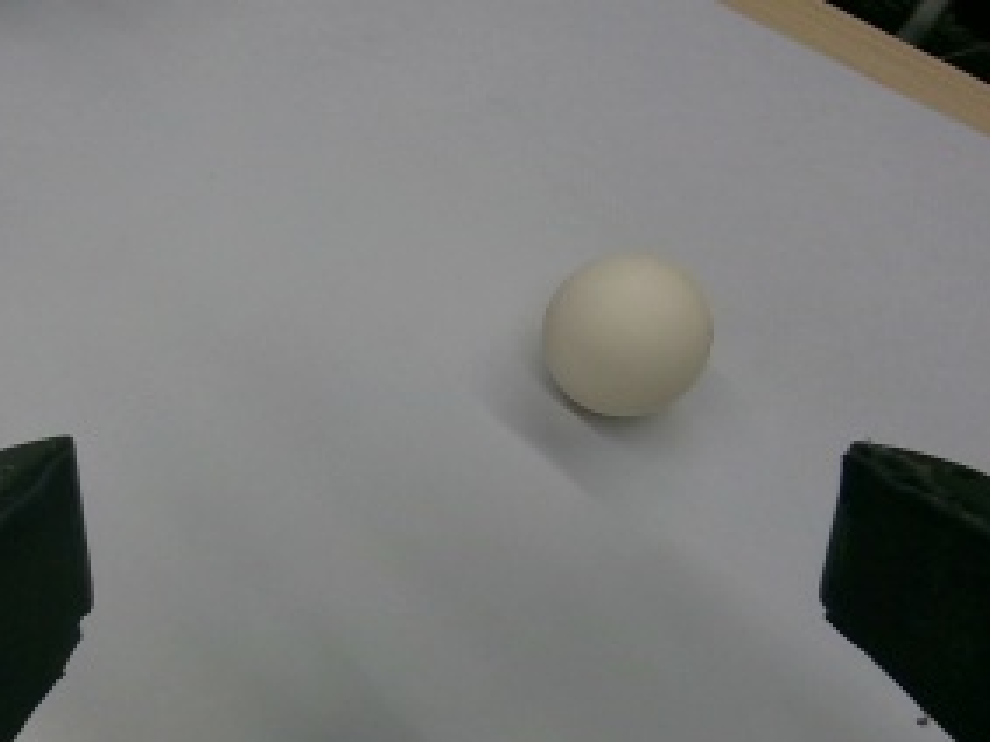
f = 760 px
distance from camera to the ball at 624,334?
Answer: 17.2cm
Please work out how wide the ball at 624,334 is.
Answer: 3.8cm
